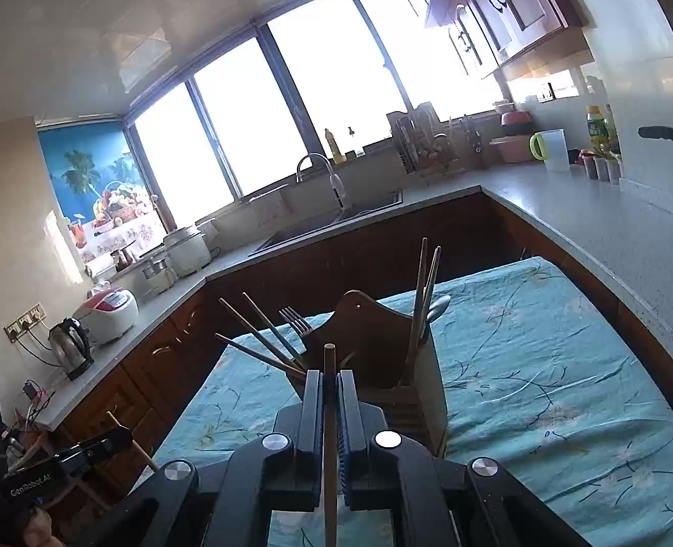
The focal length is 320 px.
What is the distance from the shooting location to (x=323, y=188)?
1852 millimetres

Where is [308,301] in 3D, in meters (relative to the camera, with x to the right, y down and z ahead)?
(-0.138, 0.136, 1.555)

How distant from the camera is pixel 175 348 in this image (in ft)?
4.20

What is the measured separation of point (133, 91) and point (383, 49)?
1856 millimetres

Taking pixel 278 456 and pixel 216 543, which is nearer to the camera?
pixel 216 543

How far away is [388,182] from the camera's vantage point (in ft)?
5.72

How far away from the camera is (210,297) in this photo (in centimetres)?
161.1

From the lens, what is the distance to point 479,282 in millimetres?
590

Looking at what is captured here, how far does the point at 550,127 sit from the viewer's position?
123.9 centimetres

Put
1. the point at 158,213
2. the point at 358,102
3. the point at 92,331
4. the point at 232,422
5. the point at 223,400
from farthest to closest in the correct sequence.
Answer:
the point at 158,213 → the point at 358,102 → the point at 92,331 → the point at 223,400 → the point at 232,422

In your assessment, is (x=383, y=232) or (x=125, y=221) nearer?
(x=383, y=232)

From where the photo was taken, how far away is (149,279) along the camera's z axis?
68.72 inches

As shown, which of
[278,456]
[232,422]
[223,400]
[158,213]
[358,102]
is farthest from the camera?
[158,213]

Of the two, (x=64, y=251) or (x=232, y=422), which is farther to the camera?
(x=64, y=251)

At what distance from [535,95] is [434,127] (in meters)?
0.63

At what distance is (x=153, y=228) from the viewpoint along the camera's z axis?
2176 millimetres

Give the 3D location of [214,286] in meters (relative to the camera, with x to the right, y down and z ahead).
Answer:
(-0.656, 0.063, 1.620)

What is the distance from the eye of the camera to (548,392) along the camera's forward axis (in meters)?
0.30

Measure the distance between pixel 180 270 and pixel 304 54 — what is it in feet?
5.41

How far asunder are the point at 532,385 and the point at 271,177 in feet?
6.83

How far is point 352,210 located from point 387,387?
141.6 cm

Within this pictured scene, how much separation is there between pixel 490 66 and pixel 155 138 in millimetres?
2383

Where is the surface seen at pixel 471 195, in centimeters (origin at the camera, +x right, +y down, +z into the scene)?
(55.7, -32.7, 120.2)
